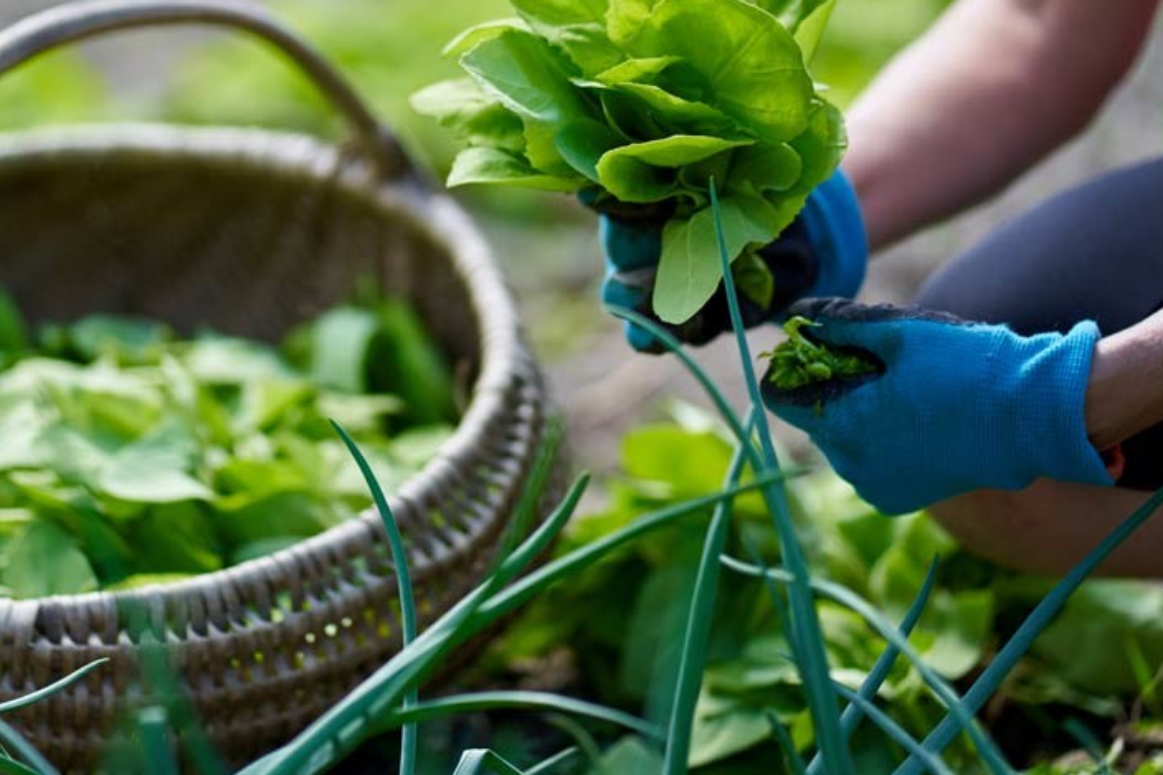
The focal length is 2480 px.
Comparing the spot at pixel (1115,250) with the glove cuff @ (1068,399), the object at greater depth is the spot at pixel (1115,250).
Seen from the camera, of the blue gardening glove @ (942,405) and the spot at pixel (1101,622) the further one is the spot at pixel (1101,622).
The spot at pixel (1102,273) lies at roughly 1.3 metres from the camera.
